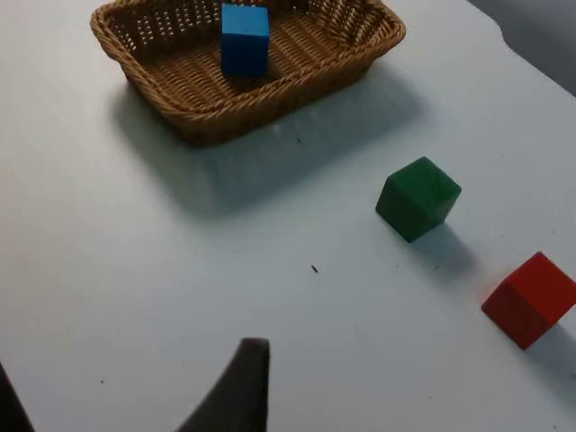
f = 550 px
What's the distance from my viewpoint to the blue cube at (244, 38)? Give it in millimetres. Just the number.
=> 571
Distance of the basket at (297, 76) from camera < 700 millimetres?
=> Yes
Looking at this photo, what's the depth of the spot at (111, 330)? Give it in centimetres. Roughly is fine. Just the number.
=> 44
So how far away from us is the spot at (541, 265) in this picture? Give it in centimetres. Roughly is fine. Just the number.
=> 46
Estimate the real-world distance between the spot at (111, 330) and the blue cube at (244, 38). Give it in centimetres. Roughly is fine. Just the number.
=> 32
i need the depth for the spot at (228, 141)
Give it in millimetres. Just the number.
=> 567
